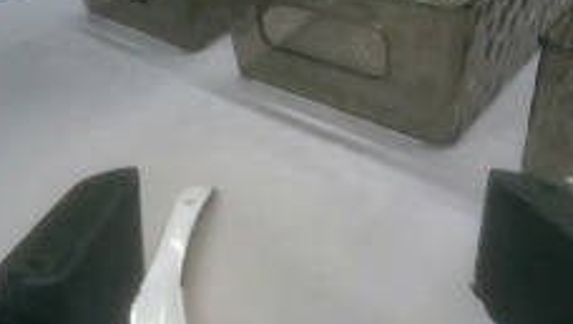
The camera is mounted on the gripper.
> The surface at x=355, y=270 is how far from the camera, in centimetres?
The depth is 23.4 centimetres.
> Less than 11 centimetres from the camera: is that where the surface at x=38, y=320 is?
Yes
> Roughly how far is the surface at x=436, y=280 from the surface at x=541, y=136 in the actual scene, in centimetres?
approx 7.2 centimetres
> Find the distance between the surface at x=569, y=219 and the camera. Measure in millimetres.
It's about 81 millimetres away.
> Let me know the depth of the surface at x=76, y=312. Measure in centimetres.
Looks like 6.7 centimetres.
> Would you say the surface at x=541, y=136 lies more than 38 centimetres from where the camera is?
No
